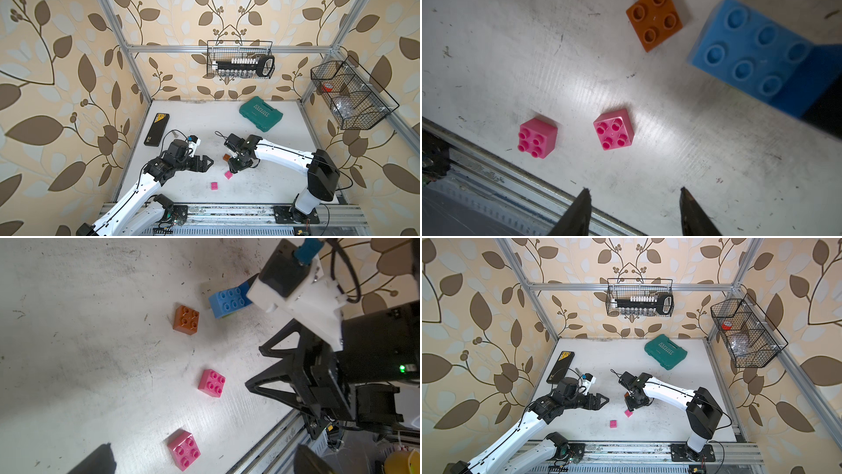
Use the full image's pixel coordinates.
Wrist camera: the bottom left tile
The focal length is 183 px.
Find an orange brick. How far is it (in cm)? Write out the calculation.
Pixel: (186, 320)
Endpoints: (174, 318), (198, 322)
Size in pixels = √((198 - 174)² + (322 - 318)²) = 24 px
Real size ≈ 3.6 cm
Depth = focal length × real size / size in pixels = 183 × 3.6 / 24 = 27.5 cm
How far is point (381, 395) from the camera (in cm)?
36.1
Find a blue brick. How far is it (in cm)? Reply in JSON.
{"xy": [228, 300], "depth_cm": 26.4}
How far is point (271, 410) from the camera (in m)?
0.364
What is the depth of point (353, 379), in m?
0.175
